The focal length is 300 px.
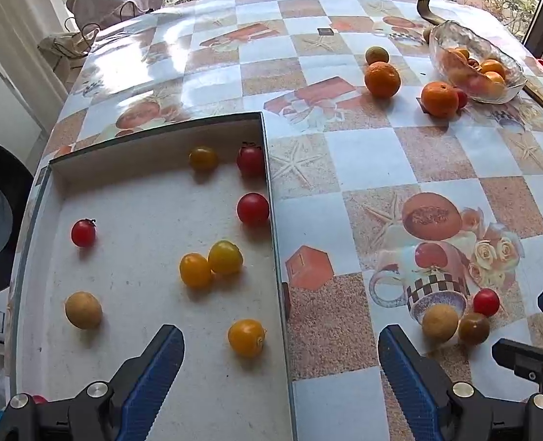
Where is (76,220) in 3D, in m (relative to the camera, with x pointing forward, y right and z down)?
(0.234, -0.178, -0.004)

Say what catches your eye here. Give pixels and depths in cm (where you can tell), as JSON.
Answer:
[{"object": "stem", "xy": [92, 221], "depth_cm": 21.5}, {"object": "dark orange tomato", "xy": [203, 158], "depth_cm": 22.9}, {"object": "yellow-orange tomato", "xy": [246, 337], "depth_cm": 16.0}, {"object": "shallow tray", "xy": [278, 266]}]

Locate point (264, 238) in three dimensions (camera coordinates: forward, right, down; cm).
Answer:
(20.9, -0.5, 1.2)

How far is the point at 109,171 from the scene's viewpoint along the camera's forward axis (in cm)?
25.1

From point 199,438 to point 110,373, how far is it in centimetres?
7.7

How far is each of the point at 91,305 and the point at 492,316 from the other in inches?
11.29

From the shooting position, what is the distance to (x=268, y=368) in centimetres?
16.7

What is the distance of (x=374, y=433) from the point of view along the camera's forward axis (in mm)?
144

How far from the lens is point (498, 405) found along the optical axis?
0.054 m

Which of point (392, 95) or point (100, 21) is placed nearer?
point (392, 95)

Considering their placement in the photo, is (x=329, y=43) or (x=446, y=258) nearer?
(x=446, y=258)

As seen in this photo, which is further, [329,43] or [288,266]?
[329,43]

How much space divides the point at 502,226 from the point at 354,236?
137mm

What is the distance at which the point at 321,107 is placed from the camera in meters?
0.270

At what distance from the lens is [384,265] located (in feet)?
0.640

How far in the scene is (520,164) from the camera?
0.227 metres

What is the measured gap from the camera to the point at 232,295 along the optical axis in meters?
0.191

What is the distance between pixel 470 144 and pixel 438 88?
6.2cm
